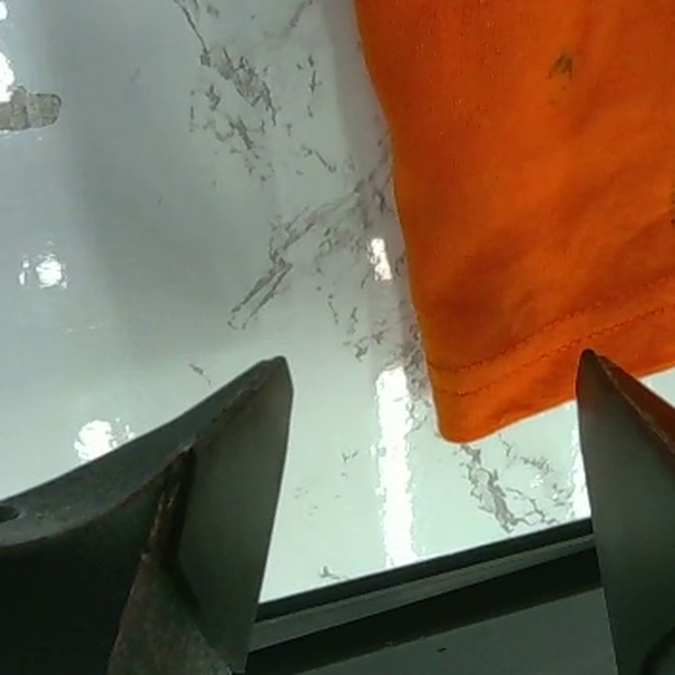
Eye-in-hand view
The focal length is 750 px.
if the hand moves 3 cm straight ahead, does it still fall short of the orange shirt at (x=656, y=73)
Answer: Yes
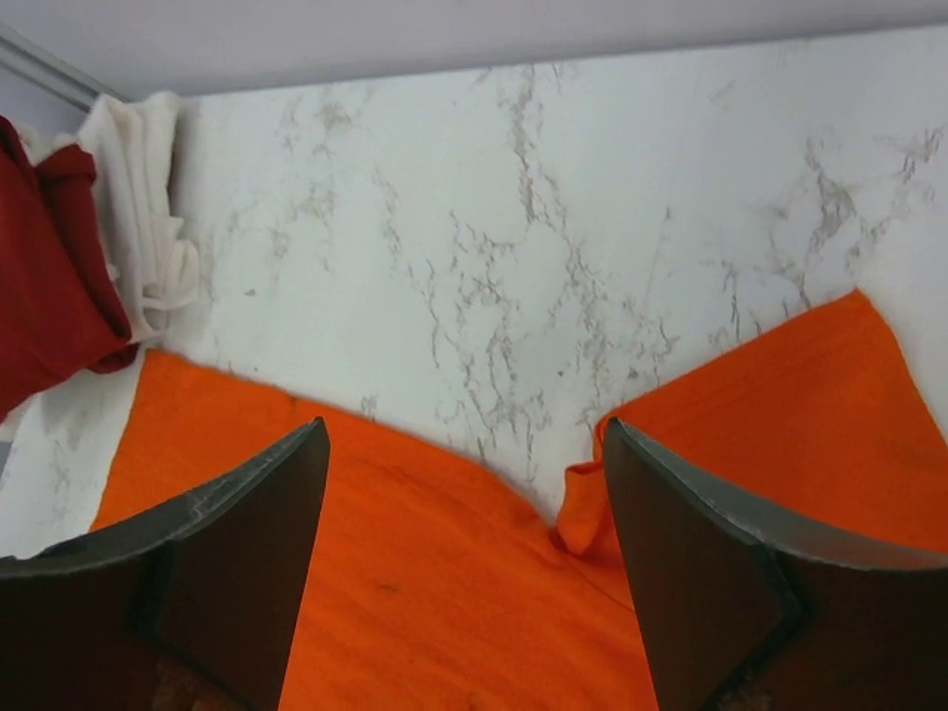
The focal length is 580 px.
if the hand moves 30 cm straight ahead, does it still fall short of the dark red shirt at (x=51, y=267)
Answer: No
